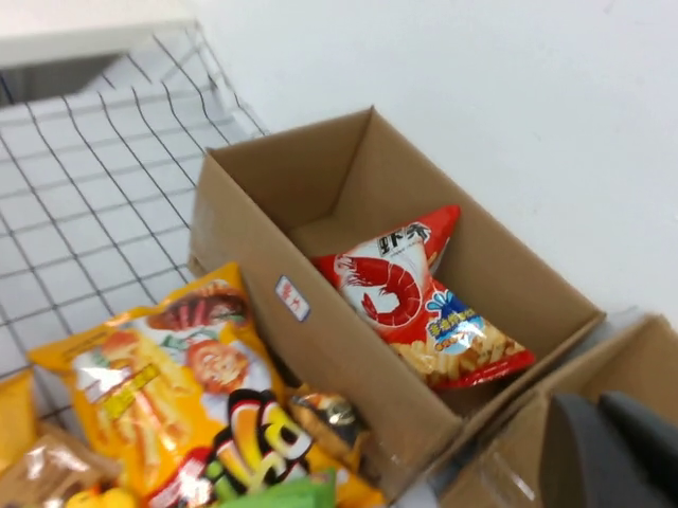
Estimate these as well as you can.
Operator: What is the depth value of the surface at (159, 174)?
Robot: 72.1 cm
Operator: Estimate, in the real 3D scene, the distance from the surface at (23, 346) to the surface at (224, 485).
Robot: 23.5 cm
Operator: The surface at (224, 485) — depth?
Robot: 42.3 cm
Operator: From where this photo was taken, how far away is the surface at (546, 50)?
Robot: 52.0 cm
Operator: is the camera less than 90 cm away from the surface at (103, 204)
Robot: yep
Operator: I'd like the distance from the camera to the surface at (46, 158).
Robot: 68.5 cm
